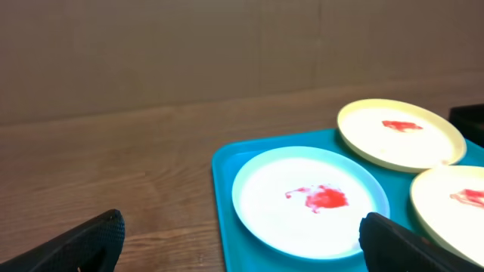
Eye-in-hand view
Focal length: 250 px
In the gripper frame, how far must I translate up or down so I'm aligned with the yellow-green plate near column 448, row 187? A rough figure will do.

Go 0.13 metres down.

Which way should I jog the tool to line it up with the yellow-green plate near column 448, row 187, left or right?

Right, as far as I can tell.

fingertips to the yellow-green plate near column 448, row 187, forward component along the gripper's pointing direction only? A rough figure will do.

Roughly 0.18 metres ahead of the tips.

